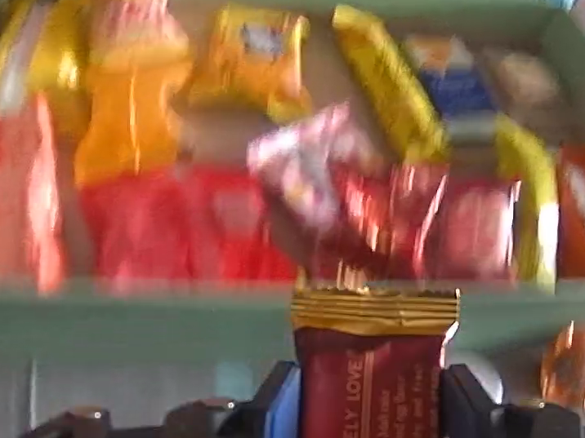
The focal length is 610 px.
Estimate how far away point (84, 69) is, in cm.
28.4
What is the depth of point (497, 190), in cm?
28.7
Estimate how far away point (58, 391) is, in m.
0.203
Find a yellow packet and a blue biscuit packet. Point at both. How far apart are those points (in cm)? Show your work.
Yellow packet: pixel (414, 132), depth: about 31.1 cm
Blue biscuit packet: pixel (442, 62), depth: about 37.1 cm
Difference across the image: about 6.0 cm
Depth difference = 37.1 - 31.1 = 6.0 cm
Total distance = sqrt(difference across the image^2 + depth difference^2) = sqrt(6.0^2 + 6.0^2) = 8.5 cm
